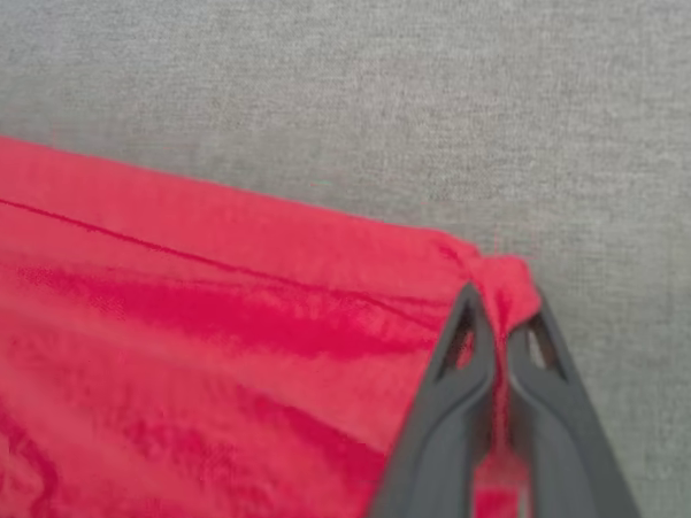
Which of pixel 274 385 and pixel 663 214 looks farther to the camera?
pixel 274 385

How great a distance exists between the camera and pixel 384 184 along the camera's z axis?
185 millimetres

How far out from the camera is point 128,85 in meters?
0.244

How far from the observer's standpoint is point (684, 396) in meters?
0.132

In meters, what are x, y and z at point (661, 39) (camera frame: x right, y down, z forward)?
(0.099, -0.071, 0.160)

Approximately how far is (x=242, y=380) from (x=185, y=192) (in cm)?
6.7

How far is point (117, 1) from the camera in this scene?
26.6cm

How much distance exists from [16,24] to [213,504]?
232mm

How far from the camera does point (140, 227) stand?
0.211 m

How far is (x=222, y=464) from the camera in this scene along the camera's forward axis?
181 millimetres

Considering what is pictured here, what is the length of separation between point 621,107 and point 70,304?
19.5cm

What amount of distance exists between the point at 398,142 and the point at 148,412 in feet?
0.383

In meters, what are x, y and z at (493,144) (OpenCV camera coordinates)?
(0.046, -0.037, 0.173)

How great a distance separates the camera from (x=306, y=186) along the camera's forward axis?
0.196 m

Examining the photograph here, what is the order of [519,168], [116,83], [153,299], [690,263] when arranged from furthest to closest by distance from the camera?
1. [116,83]
2. [153,299]
3. [519,168]
4. [690,263]

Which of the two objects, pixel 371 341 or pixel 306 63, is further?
pixel 306 63

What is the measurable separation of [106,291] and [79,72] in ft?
0.334

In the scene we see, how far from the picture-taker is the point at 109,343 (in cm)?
20.8

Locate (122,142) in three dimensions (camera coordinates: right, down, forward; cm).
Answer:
(-8.1, -4.3, 23.6)

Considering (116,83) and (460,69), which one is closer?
(460,69)

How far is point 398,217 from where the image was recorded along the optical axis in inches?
7.06

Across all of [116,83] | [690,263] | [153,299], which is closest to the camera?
[690,263]

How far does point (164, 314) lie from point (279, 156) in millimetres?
64
